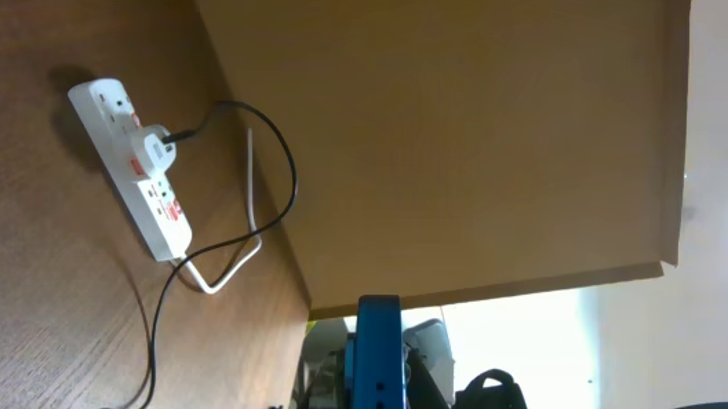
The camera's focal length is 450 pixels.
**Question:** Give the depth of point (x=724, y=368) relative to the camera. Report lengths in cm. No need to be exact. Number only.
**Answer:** 291

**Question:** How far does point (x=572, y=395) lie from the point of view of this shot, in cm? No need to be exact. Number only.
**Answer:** 322

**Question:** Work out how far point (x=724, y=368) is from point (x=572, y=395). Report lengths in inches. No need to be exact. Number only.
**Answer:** 39

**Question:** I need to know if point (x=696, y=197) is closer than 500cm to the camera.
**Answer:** Yes

